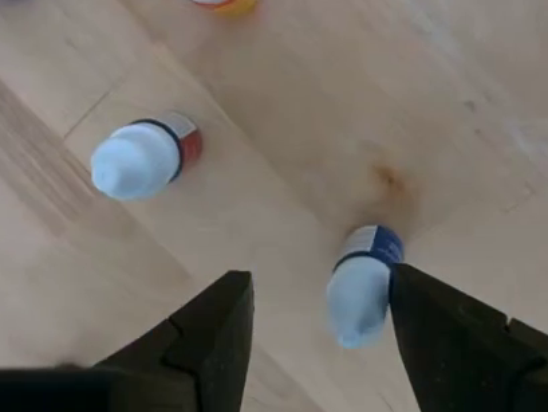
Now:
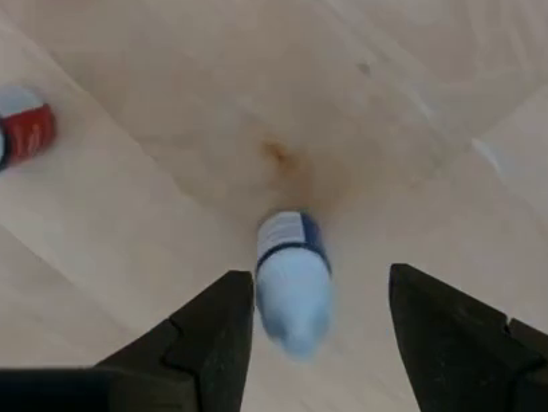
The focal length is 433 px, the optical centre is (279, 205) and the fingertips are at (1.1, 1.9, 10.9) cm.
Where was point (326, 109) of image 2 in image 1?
[433, 139]
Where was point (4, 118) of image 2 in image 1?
[180, 140]
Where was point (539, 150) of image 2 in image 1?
out of view
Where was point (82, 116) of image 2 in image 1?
[224, 139]
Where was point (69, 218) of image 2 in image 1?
[202, 223]
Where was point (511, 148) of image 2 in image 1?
out of view
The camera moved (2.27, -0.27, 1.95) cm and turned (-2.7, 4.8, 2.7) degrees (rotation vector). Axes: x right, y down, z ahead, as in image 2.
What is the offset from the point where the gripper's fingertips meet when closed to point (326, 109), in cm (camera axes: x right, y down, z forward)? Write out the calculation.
In image 1: (433, 139)
Lens distortion: small
Corrected for the turn = (433, 139) rotated by (2.7, -4.8, -2.7) degrees = (391, 114)
Parallax in x = 391 − 326 = 65 px
Pixels from centre = 391 − 279 = 112 px
Depth = (focal length × move right − pixels from centre × move ahead) ÷ parallax = (433 × 2.27 − 112 × 1.95) ÷ 65 = (982.91 − 218.4) ÷ 65 = 764.51 ÷ 65 = 11.8 cm
Right of the camera = (x − centre x) × depth ÷ focal length = (326 − 279) × 11.8 ÷ 433 = 1.3 cm
Down from the camera = (y − centre y) × depth ÷ focal length = (109 − 205) × 11.8 ÷ 433 = -2.6 cm
Offset = (right, down, depth) − fingertips = (1.3, -2.6, 11.8) − (1.1, 1.9, 10.9) = (0.2, -4.5, 0.9) cm
Between the fingers? no
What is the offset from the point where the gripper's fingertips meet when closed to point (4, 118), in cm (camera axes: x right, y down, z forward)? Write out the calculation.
In image 1: (180, 140)
Lens distortion: small
Corrected for the turn = (180, 140) rotated by (2.7, -4.8, -2.7) degrees = (136, 123)
Parallax in x = 136 − 4 = 132 px
Pixels from centre = 136 − 279 = -143 px
Depth = (focal length × move right − pixels from centre × move ahead) ÷ parallax = (433 × 2.27 − (-143) × 1.95) ÷ 132 = (982.91 − (-278.85)) ÷ 132 = 1261.76 ÷ 132 = 9.6 cm
Right of the camera = (x − centre x) × depth ÷ focal length = (4 − 279) × 9.6 ÷ 433 = -6.1 cm
Down from the camera = (y − centre y) × depth ÷ focal length = (118 − 205) × 9.6 ÷ 433 = -1.9 cm
Offset = (right, down, depth) − fingertips = (-6.1, -1.9, 9.6) − (1.1, 1.9, 10.9) = (-7.2, -3.8, -1.3) cm
Between the fingers? no
